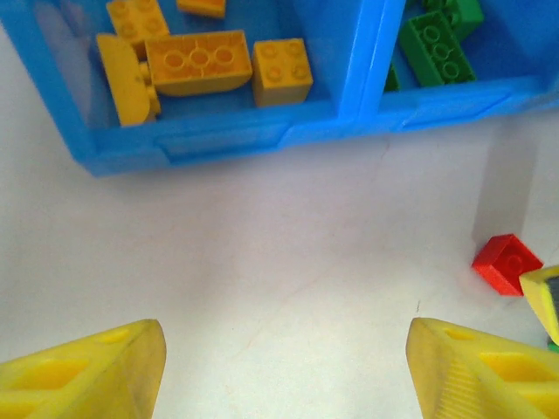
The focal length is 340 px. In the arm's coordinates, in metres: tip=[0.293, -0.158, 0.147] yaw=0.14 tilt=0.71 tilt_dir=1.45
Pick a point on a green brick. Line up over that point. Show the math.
Green brick: at (431, 48)
Spot straight below the gripper: (241, 311)
Gap right in the image ≈ 0.139 m
Gap up in the image ≈ 0.191 m
Image right, in the arm's axes = (cos(yaw), sin(yaw)) = (cos(0.14), sin(0.14)) = (0.990, 0.140)
Image up, in the arm's axes = (-sin(yaw), cos(yaw)) = (-0.140, 0.990)
Move = gap right · image right + gap up · image up = 0.139 · (0.990, 0.140) + 0.191 · (-0.140, 0.990) = (0.111, 0.209) m
Target = tip + move = (0.293, -0.158) + (0.111, 0.209) = (0.404, 0.051) m
Distance to move = √(0.111² + 0.209²) = 0.237 m
Lined up before moving (within 0.02 m)? 0.237 ≥ 0.02, so no
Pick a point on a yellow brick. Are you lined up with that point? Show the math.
Yellow brick: at (201, 63)
Spot straight below the gripper: (241, 311)
Gap right in the image ≈ -0.032 m
Gap up in the image ≈ 0.156 m
Image right, in the arm's axes = (cos(yaw), sin(yaw)) = (cos(0.14), sin(0.14)) = (0.990, 0.140)
Image up, in the arm's axes = (-sin(yaw), cos(yaw)) = (-0.140, 0.990)
Move = gap right · image right + gap up · image up = -0.032 · (0.990, 0.140) + 0.156 · (-0.140, 0.990) = (-0.054, 0.150) m
Target = tip + move = (0.293, -0.158) + (-0.054, 0.150) = (0.239, -0.008) m
Distance to move = √((-0.054)² + 0.150²) = 0.159 m
Lined up (within 0.02 m)? 0.159 ≥ 0.02, so no
